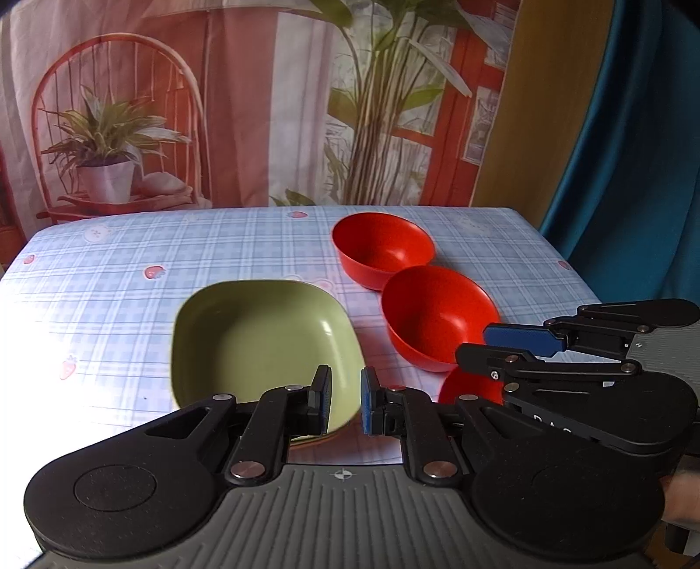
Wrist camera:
Seen from the camera, pixel column 591, row 105 lies at a depth of 0.456 m.
The camera is separated from pixel column 453, row 423 by 0.088 m.
A straight line from pixel column 591, row 105 to pixel column 292, row 331 would be 0.743 m long.
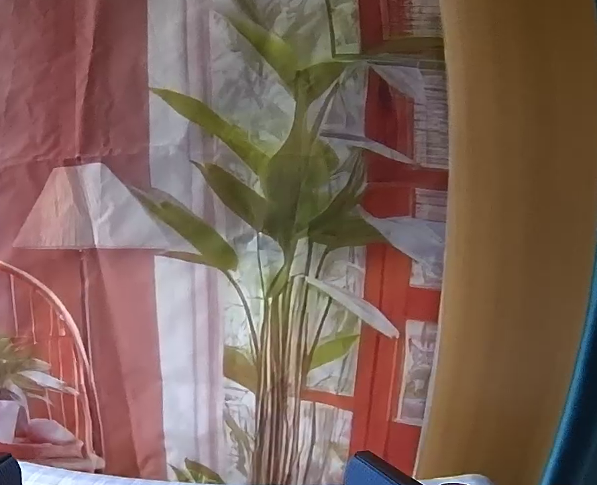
Seen from the camera, pixel column 555, row 457 lies at a depth of 0.683 m.
The camera is separated from pixel column 527, row 481 by 0.717 m.
A straight line from pixel column 555, row 457 to pixel column 262, row 137 would be 0.658 m long.
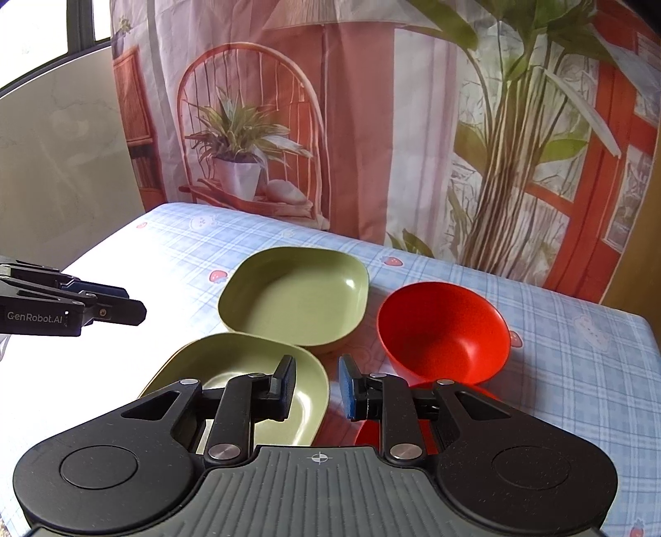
Seen from the camera, pixel column 378, row 382 lies at a depth of 0.095 m.
The camera is separated from pixel column 174, row 281 by 0.379 m.
A straight line from pixel column 464, row 350 to pixel column 174, row 281 would be 0.354 m long.
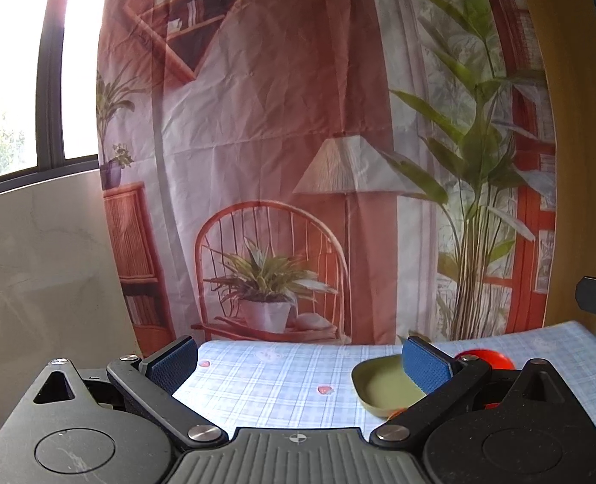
Seen from the camera, pixel column 411, row 82 lies at a depth of 0.586 m.
The camera is separated from pixel column 358, row 317 by 0.757 m.
A straight line from pixel column 424, row 132 to pixel column 215, row 338 would be 0.776 m long.
